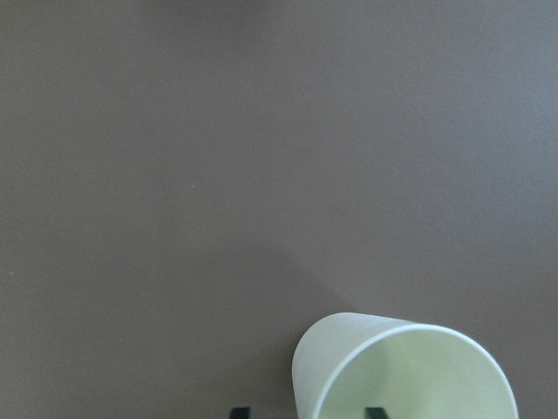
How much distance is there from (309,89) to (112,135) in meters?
0.108

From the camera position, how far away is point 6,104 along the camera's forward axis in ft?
0.662

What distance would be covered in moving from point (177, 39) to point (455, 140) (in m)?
0.168

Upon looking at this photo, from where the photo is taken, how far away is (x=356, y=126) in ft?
0.754

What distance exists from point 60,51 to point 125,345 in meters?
0.153

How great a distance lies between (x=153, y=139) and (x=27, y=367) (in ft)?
0.418

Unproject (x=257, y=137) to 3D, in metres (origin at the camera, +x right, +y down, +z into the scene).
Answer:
(-0.012, -0.040, 0.221)

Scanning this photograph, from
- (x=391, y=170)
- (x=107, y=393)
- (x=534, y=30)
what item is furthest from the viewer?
(x=534, y=30)

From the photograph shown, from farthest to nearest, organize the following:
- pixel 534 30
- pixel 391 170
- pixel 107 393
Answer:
pixel 534 30
pixel 391 170
pixel 107 393

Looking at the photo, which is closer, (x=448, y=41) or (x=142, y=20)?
(x=142, y=20)

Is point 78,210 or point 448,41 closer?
point 78,210

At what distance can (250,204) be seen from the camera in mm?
218

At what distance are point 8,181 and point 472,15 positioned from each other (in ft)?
0.907

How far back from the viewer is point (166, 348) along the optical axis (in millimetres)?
206

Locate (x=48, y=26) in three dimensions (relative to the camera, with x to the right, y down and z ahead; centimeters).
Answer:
(-11.9, -9.5, 20.7)

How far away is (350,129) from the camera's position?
0.229m

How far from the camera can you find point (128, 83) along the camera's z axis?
0.212 meters

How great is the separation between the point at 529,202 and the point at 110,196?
0.240 metres

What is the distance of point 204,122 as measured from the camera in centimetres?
21.7

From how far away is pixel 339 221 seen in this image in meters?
0.225

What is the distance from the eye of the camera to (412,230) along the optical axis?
231 mm

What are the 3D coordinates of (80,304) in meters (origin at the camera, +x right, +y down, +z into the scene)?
(-0.099, 0.046, 0.201)

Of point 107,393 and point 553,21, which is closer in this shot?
point 107,393
